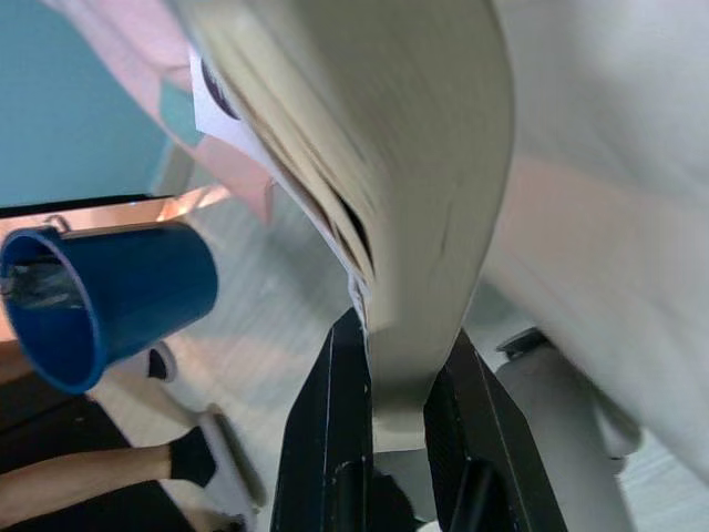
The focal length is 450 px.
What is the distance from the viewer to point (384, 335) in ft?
0.23

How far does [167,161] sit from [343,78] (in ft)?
3.13

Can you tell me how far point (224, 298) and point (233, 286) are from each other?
4.1cm

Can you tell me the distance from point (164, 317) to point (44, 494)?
1.768 ft

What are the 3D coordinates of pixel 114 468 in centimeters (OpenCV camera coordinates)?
(-58.4, 50.1, 107.3)

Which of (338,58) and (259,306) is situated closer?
(338,58)

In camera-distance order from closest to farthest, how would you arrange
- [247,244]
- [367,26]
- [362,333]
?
[367,26] → [362,333] → [247,244]

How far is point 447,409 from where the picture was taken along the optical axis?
0.07 m

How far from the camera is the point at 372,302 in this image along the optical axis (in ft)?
0.21

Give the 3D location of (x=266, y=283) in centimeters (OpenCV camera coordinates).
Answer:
(-17.7, 4.3, 88.8)

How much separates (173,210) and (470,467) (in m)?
0.98

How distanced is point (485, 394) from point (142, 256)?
930 millimetres

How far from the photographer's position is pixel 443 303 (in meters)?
0.06

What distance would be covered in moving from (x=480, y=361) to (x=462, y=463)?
2.0 centimetres

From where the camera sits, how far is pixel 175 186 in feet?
3.04

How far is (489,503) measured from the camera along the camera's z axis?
66 millimetres

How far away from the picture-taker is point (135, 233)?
0.92m

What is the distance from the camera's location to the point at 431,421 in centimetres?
7.8

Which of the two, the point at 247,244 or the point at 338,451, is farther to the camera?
the point at 247,244

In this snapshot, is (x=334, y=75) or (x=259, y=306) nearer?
(x=334, y=75)

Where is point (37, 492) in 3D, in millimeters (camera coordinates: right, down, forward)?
(-721, 523, 1005)

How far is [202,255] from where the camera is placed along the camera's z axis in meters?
0.96

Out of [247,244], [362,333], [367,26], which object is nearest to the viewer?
[367,26]
